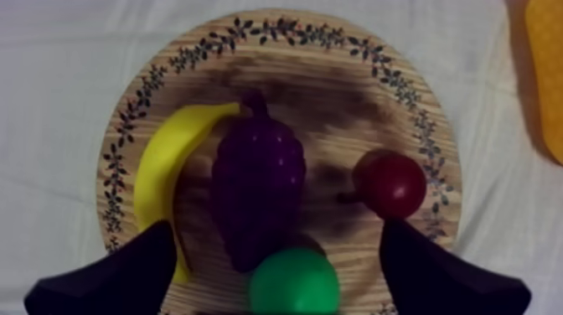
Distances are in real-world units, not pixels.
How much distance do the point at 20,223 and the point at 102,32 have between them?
221 mm

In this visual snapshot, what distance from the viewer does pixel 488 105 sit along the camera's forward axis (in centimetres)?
24.8

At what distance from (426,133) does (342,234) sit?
104 mm

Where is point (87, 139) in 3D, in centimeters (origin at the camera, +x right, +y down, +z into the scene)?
(-18.6, -1.8, 25.7)

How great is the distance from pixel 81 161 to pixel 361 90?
255mm

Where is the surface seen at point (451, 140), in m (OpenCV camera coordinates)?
(0.128, -0.015, 0.238)

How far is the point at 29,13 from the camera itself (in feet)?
0.866

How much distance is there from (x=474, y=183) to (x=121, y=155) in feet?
0.989

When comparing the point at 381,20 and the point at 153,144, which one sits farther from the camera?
the point at 381,20

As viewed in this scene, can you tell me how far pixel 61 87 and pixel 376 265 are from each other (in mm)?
334

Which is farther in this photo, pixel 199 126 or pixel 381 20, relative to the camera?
pixel 381 20

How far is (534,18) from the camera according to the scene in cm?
22.3

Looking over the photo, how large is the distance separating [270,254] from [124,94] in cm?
18.0

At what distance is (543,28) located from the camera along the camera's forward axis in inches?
8.30

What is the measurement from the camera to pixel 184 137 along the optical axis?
227mm

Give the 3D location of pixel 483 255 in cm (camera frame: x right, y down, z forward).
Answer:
(17.2, 8.6, 24.3)

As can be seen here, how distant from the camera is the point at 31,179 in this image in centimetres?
25.8

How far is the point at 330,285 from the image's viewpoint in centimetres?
20.0

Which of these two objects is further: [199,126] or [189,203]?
[189,203]

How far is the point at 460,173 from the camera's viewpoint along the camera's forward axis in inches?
9.31

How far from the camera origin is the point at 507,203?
0.802 feet
